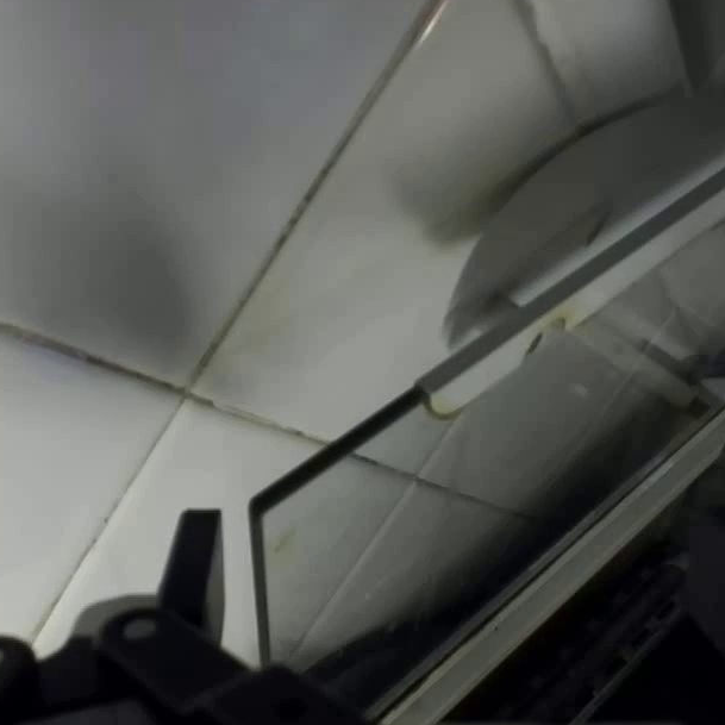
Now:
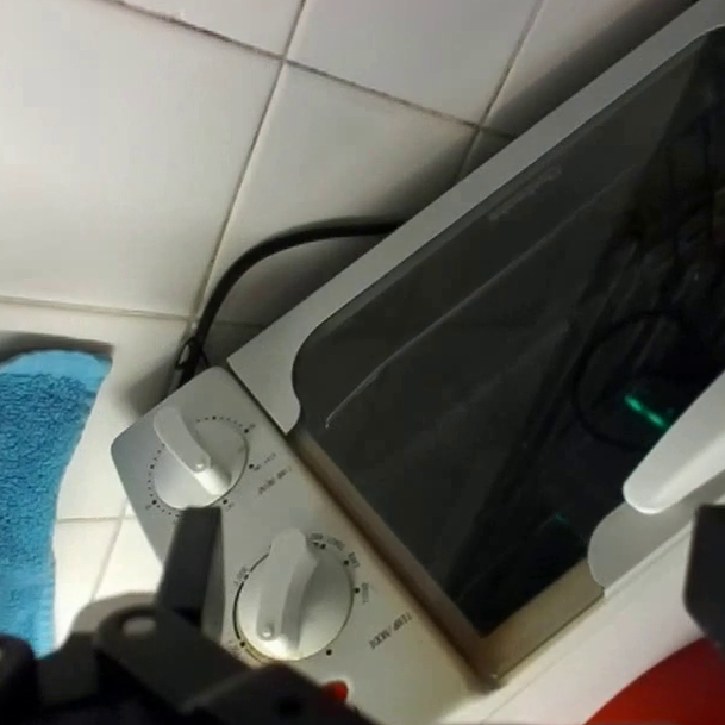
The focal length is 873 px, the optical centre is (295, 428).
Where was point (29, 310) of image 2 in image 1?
out of view
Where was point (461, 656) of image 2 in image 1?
out of view
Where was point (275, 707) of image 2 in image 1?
on the gripper
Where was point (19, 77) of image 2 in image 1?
[159, 536]
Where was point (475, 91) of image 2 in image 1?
[529, 491]
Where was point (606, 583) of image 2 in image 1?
out of view
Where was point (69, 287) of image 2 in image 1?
out of view
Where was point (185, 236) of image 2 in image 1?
hidden
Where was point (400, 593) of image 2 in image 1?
out of view
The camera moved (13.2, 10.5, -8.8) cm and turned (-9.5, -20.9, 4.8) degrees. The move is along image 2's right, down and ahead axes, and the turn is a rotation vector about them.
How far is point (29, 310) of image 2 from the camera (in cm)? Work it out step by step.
In image 1: out of view, so can't triangulate
Depth ≈ 33.5 cm
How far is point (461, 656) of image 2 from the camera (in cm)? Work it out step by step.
In image 1: out of view, so can't triangulate
Depth ≈ 27.2 cm
